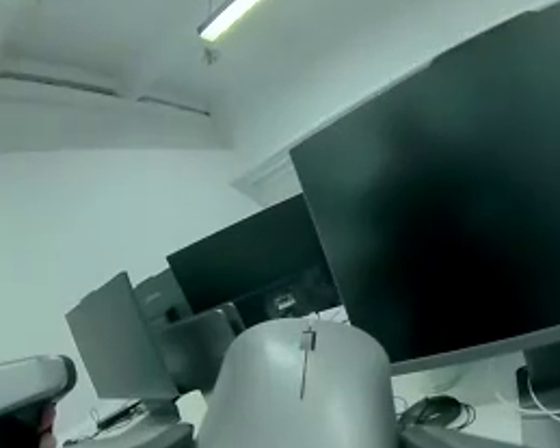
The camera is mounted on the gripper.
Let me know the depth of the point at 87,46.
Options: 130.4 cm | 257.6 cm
257.6 cm
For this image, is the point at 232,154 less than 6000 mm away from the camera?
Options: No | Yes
Yes
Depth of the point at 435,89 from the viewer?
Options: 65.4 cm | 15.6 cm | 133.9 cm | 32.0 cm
32.0 cm
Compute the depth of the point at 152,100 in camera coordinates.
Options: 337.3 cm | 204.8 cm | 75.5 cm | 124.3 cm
337.3 cm
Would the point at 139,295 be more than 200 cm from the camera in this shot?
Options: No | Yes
No
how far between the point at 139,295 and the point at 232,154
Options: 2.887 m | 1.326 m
2.887 m
